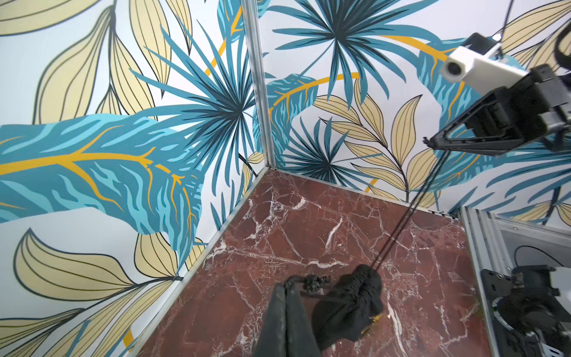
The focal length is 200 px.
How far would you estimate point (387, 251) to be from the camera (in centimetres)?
58.6

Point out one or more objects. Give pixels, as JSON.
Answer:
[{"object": "pouch", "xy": [349, 309]}]

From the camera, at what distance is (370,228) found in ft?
2.109

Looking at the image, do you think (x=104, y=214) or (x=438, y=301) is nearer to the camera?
(x=104, y=214)

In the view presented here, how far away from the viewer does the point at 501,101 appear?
9.15 inches

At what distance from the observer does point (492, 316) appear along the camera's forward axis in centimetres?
46.1

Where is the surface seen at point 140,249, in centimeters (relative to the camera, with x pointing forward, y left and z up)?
(44.7, 32.2, -15.1)

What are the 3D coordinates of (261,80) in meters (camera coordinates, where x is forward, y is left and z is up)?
(0.696, 0.080, 0.317)

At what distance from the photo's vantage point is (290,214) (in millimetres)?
697

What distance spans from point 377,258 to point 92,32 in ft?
2.469

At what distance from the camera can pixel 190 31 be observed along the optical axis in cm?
45.3

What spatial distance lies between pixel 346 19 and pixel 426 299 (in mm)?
688

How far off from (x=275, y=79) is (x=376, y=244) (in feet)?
1.957

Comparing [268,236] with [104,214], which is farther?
[268,236]

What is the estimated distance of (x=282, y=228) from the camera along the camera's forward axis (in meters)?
0.660

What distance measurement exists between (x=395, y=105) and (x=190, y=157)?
58.6cm

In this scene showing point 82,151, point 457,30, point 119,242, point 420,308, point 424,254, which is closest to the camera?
point 82,151

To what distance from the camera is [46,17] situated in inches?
10.42
